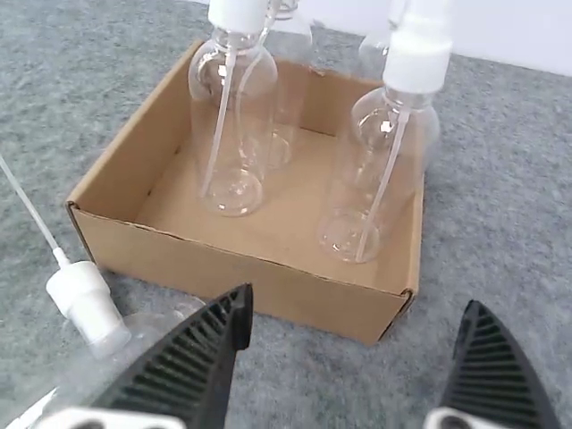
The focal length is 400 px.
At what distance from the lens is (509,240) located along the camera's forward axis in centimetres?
26.7

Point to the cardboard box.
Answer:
[251, 277]

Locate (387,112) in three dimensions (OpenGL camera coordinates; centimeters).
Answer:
(3.9, 4.4, -17.0)

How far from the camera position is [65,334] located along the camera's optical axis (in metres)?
0.192

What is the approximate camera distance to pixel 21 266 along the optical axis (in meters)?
0.211

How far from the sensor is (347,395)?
0.190 m

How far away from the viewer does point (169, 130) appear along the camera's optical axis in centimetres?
25.3

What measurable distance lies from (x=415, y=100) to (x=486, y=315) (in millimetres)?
88

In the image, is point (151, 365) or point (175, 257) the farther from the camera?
point (175, 257)

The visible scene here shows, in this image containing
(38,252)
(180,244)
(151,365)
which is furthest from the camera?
(38,252)

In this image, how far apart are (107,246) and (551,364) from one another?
235mm

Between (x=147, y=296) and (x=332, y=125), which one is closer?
(x=147, y=296)

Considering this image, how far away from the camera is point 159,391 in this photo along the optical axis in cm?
7.9

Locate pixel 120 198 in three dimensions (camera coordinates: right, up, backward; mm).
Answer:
(-92, 9, -213)

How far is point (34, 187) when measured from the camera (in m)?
0.244

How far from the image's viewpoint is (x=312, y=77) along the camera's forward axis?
10.89 inches

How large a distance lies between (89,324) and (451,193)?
0.783ft

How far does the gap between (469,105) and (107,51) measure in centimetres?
32.2
